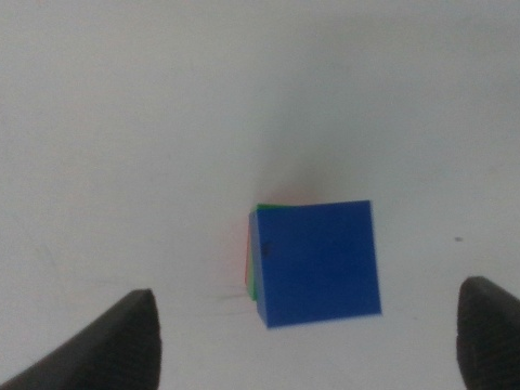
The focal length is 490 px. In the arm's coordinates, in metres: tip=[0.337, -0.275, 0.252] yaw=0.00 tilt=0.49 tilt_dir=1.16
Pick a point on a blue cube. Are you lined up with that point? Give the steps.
Blue cube: at (317, 263)
Going straight down, the gripper lands at: (265, 286)
Offset right in the picture ≈ 0.024 m
Offset up in the picture ≈ 0.009 m
Picture right, in the arm's axes = (cos(yaw), sin(yaw)) = (cos(0.00), sin(0.00)) = (1.000, 0.000)
Picture up, in the arm's axes = (-sin(yaw), cos(yaw)) = (0.000, 1.000)
Move = offset right · picture right + offset up · picture up = 0.024 · (1.000, 0.000) + 0.009 · (0.000, 1.000) = (0.024, 0.009) m
Goal = tip + move = (0.337, -0.275) + (0.024, 0.009) = (0.361, -0.266) m
Distance to move = √(0.024² + 0.009²) = 0.026 m
Lined up (within 0.02 m)? 0.026 ≥ 0.02, so no
